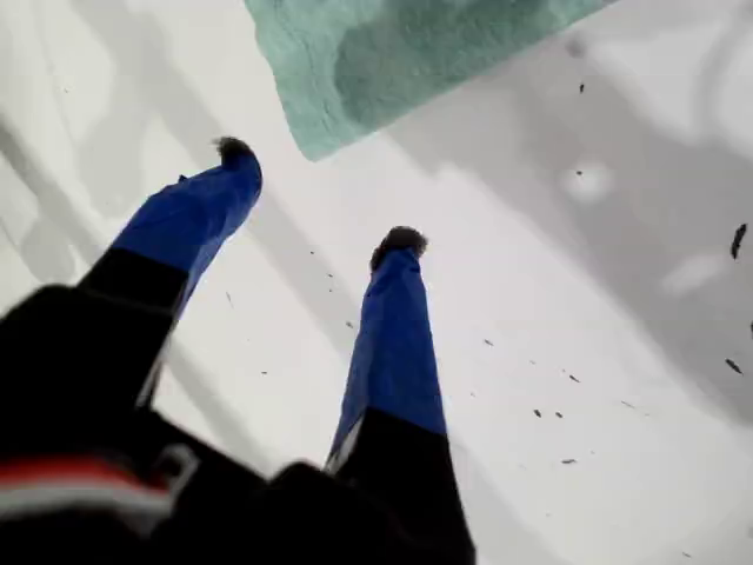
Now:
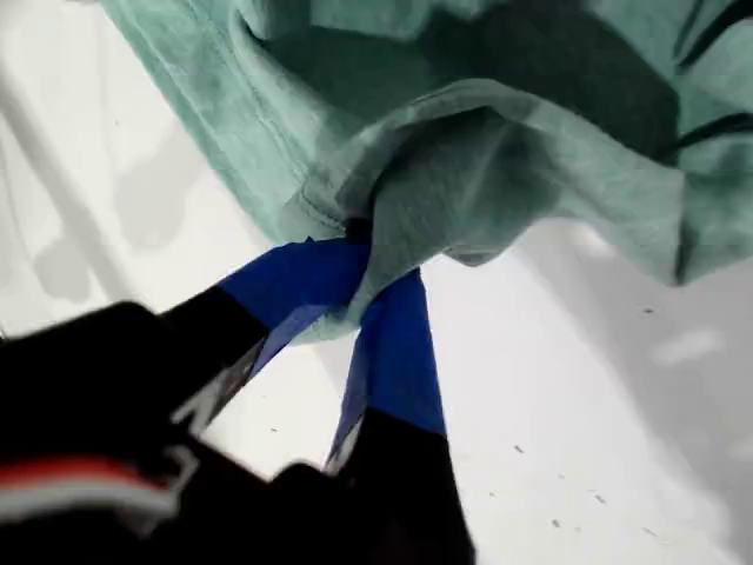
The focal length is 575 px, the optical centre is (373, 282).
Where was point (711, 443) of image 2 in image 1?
[666, 290]
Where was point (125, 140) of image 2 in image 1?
[76, 103]
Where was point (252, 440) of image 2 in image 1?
[247, 394]
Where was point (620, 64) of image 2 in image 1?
out of view
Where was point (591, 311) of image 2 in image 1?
[528, 174]
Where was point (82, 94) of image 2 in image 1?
[31, 64]
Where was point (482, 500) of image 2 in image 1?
[466, 406]
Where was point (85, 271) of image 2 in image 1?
[67, 252]
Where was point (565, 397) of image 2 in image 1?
[521, 275]
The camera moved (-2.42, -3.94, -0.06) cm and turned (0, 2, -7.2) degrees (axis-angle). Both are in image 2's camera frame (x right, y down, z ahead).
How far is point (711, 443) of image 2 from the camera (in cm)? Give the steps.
Same point in image 1: (666, 290)
Lens distortion: small
With the camera's turn undone = (666, 290) rotated by (0, -2, 7.2) degrees = (638, 325)
Parallax in y = 325 - 443 = -118 px
Pixels from centre = 325 - 282 = 43 px
Depth = (focal length * move down - pixels from centre * move ahead) / parallax = (575 * (-3.94) - 43 * (-0.06)) / (-118) = (-2265.5 - (-2.58)) / (-118) = -2262.92 / (-118) = 19.2 cm
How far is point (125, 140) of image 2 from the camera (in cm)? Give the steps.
Same point in image 1: (76, 103)
Lens distortion: small
With the camera's turn undone = (76, 103) rotated by (0, -2, 7.2) degrees = (76, 62)
Parallax in y = 62 - 140 = -78 px
Pixels from centre = 62 - 282 = -220 px
Depth = (focal length * move down - pixels from centre * move ahead) / parallax = (575 * (-3.94) - (-220) * (-0.06)) / (-78) = (-2265.5 - 13.2) / (-78) = -2278.7 / (-78) = 29.2 cm
